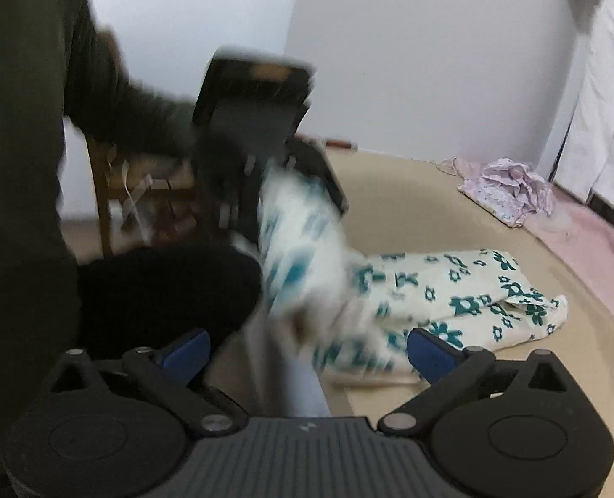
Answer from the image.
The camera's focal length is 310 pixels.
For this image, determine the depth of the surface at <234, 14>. roughly 0.623 m
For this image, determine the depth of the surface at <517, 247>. roughly 0.443 m
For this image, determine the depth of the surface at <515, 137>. roughly 0.763 m
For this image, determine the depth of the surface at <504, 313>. roughly 0.256 m
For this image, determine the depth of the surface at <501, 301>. roughly 0.262 m
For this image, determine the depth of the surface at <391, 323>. roughly 0.235 m
